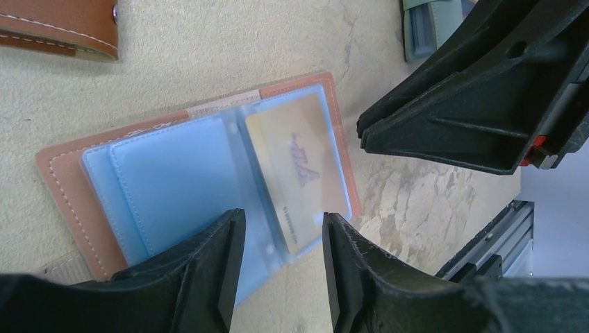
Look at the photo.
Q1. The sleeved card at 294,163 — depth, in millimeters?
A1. 176mm from the camera.

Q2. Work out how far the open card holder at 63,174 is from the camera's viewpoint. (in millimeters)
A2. I'd say 115mm.

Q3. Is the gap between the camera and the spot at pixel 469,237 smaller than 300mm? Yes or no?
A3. no

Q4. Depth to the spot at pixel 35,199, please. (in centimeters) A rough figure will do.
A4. About 11cm from the camera.

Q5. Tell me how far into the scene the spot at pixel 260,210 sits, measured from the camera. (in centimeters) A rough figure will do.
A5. Looks like 16cm.

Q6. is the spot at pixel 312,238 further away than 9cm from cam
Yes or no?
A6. yes

